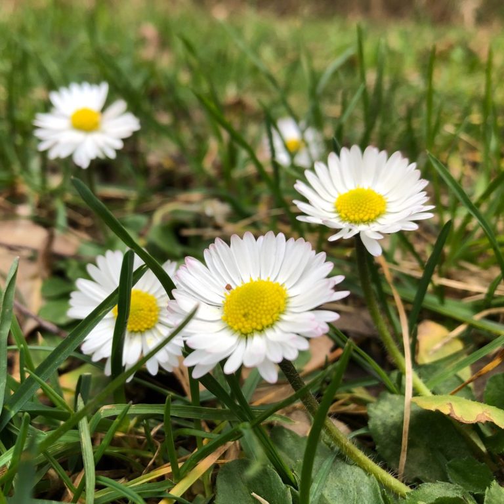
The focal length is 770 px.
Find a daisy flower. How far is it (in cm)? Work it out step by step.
Position in the image: (253, 302)
Edge pixels: (182, 329), (340, 275)
Span in pixels = √((340 − 182)² + (329 − 275)²) = 167 px
Actual span ≈ 2.2 cm
Depth = focal length × actual span ÷ span in pixels = 770 × 2.2 ÷ 167 = 10.1 cm
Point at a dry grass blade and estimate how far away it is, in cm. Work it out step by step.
Position in the image: (407, 370)
Edge pixels: (381, 256), (401, 478)
Span in pixels = √((401 − 381)² + (478 − 256)²) = 223 px
Actual span ≈ 3.4 cm
Depth = focal length × actual span ÷ span in pixels = 770 × 3.4 ÷ 223 = 11.7 cm
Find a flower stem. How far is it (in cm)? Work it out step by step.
Position in the image: (381, 320)
Edge pixels: (355, 240), (422, 395)
Span in pixels = √((422 − 355)² + (395 − 240)²) = 169 px
Actual span ≈ 2.6 cm
Depth = focal length × actual span ÷ span in pixels = 770 × 2.6 ÷ 169 = 11.8 cm
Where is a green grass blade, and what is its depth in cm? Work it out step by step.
Position in the image: (110, 386)
Edge pixels: (39, 448), (195, 312)
Span in pixels = √((195 − 39)² + (448 − 312)²) = 207 px
Actual span ≈ 2.5 cm
Depth = focal length × actual span ÷ span in pixels = 770 × 2.5 ÷ 207 = 9.3 cm
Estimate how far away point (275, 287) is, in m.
0.105
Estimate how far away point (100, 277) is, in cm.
12.5
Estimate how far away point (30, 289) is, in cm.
15.5
